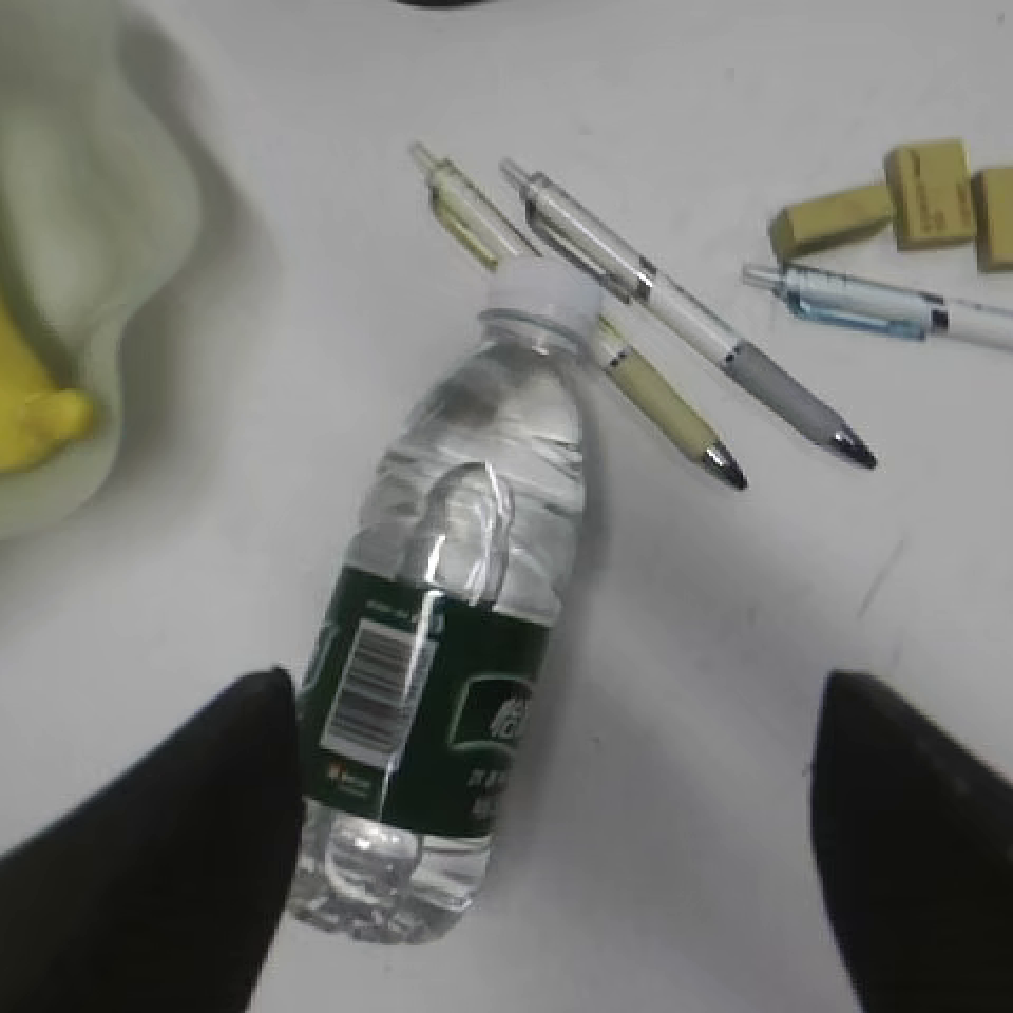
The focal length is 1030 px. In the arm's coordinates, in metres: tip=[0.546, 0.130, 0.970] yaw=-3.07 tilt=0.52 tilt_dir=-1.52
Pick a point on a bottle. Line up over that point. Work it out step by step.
Bottle: pixel (448, 674)
Where the gripper would land: (536, 692)
Offset right in the image ~ -0.022 m
Offset up in the image ~ 0.005 m
Image right, in the arm's axes = (cos(yaw), sin(yaw)) = (cos(-3.07), sin(-3.07)) = (-0.997, -0.072)
Image up, in the arm's axes = (-sin(yaw), cos(yaw)) = (0.072, -0.997)
Move = offset right * image right + offset up * image up = -0.022 * (-0.997, -0.072) + 0.005 * (0.072, -0.997) = (0.022, -0.003) m
Target = tip + move = (0.546, 0.130) + (0.022, -0.003) = (0.568, 0.127) m
Distance to move = sqrt(0.022**2 + (-0.003)**2) = 0.022 m
Lined up already (within 0.02 m)? 0.022 >= 0.02, so no
